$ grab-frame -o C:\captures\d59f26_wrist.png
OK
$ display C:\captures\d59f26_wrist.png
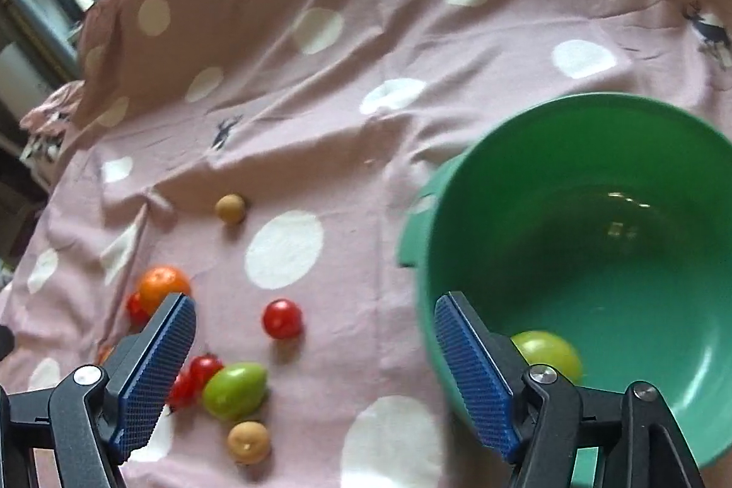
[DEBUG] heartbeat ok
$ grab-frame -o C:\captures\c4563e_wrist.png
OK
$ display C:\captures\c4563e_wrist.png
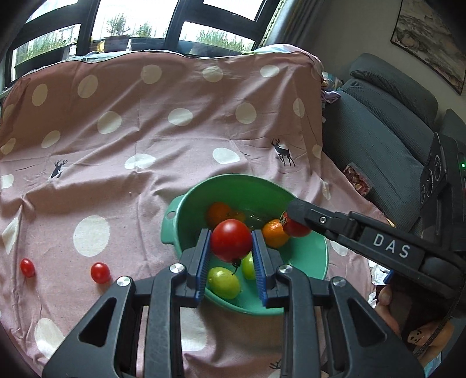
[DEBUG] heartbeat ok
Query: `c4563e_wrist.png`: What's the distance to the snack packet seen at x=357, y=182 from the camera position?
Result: 50.7 centimetres.
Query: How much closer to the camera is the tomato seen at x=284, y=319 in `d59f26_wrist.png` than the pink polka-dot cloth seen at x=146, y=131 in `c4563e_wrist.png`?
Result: 14.1 centimetres.
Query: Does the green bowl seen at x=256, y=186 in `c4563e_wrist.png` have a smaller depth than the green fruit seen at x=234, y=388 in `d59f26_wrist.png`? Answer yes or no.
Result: No.
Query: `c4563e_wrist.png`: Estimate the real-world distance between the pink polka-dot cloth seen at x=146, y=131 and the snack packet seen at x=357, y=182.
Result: 66.1 centimetres.
